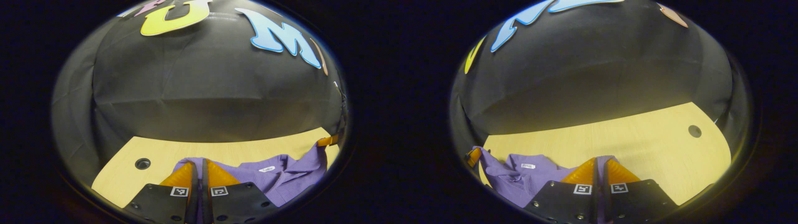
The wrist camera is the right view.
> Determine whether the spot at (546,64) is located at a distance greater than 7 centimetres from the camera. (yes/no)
yes
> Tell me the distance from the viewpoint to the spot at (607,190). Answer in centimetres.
6.0 centimetres
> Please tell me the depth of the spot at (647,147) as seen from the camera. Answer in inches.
7.5 inches
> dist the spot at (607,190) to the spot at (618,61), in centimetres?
22.1 centimetres
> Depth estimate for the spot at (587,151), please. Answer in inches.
8.4 inches
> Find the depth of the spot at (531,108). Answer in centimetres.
23.0 centimetres
